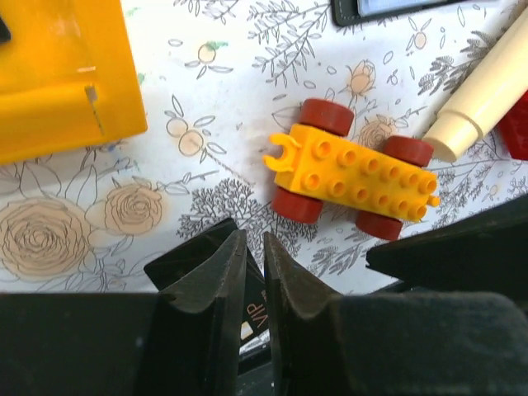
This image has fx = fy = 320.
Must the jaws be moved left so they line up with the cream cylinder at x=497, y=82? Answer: no
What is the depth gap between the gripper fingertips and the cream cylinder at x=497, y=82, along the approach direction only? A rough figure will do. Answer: 4 in
